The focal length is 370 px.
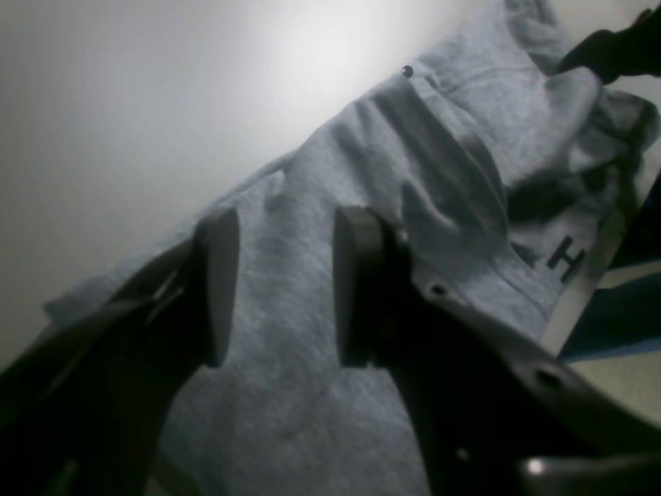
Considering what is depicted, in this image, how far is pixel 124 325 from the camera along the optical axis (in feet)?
0.224

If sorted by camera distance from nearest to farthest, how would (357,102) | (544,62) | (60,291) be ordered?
(60,291) < (357,102) < (544,62)

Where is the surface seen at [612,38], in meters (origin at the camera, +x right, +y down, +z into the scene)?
(0.229, -0.171, 0.325)

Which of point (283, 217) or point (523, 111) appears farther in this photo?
point (523, 111)

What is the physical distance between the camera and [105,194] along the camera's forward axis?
0.182m

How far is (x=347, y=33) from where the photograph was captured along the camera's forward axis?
0.276 m

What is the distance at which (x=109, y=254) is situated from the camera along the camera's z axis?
0.572 feet

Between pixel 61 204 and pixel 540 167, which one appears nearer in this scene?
pixel 61 204

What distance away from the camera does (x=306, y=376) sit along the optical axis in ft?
0.581

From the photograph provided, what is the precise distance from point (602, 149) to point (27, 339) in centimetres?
39.7

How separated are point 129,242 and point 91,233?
0.018 meters

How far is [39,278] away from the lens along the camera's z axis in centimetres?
16.0

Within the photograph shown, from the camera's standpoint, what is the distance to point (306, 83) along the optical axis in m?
0.249

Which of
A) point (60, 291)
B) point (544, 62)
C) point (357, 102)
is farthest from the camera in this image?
point (544, 62)

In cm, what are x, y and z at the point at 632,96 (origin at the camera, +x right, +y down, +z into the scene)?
(26.3, -13.2, 35.0)

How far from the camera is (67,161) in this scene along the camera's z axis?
17.9 centimetres

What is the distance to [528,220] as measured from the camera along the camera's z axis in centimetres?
27.4

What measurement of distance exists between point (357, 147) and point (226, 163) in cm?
7.5

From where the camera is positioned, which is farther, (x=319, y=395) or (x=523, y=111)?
(x=523, y=111)

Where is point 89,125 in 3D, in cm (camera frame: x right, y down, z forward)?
(-12.9, -6.6, 18.9)

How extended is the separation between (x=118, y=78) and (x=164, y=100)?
1.09 inches
